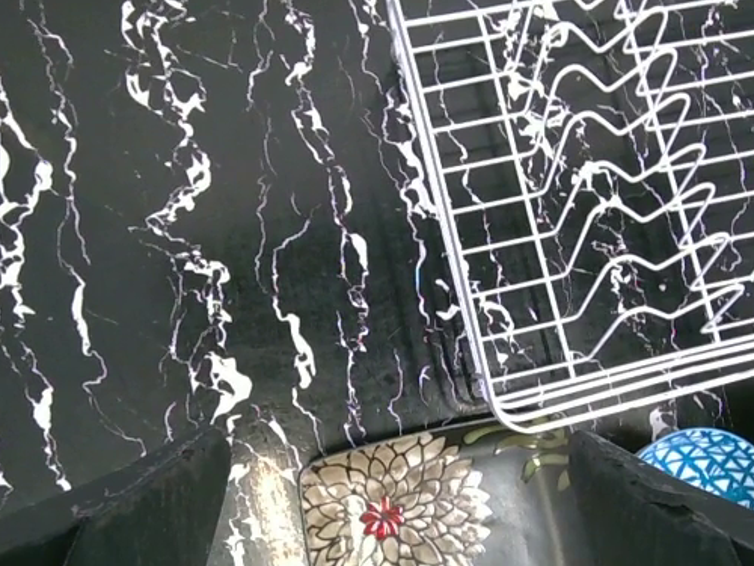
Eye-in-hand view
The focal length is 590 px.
Q1. Hey, is the square plate near <451, 557> more than 59cm away from the gripper's fingertips if you measure in a straight line? (Y/N)
A1. N.

Q2. Is advancing the gripper 10cm enough to take its fingertips past the rack near <658, 165>? (Y/N)
A2. N.

Q3. From the camera's view, compared with the square plate near <451, 557>, is the rack near <658, 165> right or left?
A3. Right.

Q4. left or right: which way does the blue patterned bowl near <712, 459> go to reach the square plate near <451, 557>?
A4. Left.

Q5. On screen, must the blue patterned bowl near <712, 459> move down or up to reach the rack near <658, 165>?
A5. Up.

Q6. With a forward move of 5cm, do the fingertips end up beyond where they'd be level with the blue patterned bowl near <712, 459>? (Y/N)
A6. N.

